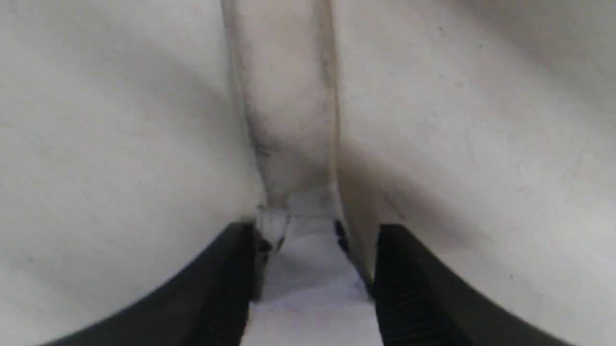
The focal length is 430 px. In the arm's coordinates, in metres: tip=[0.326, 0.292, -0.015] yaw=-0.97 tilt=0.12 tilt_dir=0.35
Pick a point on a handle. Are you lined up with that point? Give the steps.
Handle: pixel (289, 105)
Spot straight below the gripper: (316, 256)
Offset right in the picture ≈ -0.007 m
Offset up in the picture ≈ 0.043 m
Picture right, in the arm's axes = (cos(yaw), sin(yaw)) = (cos(-0.97), sin(-0.97)) = (0.565, -0.825)
Picture up, in the arm's axes = (-sin(yaw), cos(yaw)) = (0.825, 0.565)
Move = offset right × picture right + offset up × picture up = -0.007 × (0.565, -0.825) + 0.043 × (0.825, 0.565) = (0.032, 0.030) m
New position = tip + move = (0.326, 0.292) + (0.032, 0.030) = (0.358, 0.322) m
Distance to move = √(0.032² + 0.030²) = 0.044 m
Lined up (within 0.02 m)? 0.044 ≥ 0.02, so no
